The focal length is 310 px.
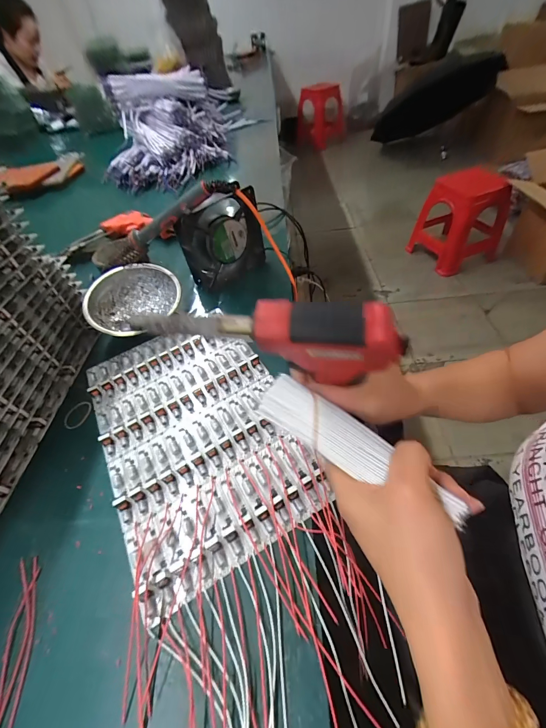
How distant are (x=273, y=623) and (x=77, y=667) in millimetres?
139

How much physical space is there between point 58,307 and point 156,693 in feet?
1.364

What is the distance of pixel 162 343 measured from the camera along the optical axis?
41.4 centimetres

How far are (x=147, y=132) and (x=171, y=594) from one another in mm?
1202

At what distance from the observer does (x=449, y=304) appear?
1372 mm

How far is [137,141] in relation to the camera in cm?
96.5

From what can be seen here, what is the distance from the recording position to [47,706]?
205mm

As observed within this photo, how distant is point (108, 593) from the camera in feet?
0.804

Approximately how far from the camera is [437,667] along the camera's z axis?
0.152 m

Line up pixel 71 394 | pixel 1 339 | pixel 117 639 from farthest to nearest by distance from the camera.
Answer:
pixel 71 394 → pixel 1 339 → pixel 117 639

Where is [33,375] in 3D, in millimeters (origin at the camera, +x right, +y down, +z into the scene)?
(-284, 13, 368)

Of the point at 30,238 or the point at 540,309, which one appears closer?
the point at 30,238

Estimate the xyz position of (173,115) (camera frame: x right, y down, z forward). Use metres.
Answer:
(-0.309, -0.773, 0.967)

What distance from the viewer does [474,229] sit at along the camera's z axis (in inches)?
53.33

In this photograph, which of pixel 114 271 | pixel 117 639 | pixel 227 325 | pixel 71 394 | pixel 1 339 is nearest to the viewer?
pixel 227 325

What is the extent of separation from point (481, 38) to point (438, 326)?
4.317 ft

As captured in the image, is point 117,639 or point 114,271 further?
point 114,271

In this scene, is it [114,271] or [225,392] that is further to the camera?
[114,271]

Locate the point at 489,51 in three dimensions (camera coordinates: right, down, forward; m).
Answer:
(1.045, -1.505, 1.499)

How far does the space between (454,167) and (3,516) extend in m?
2.612

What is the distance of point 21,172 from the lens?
89.7 centimetres

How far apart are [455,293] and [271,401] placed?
1467 mm

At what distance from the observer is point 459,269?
1.458 metres
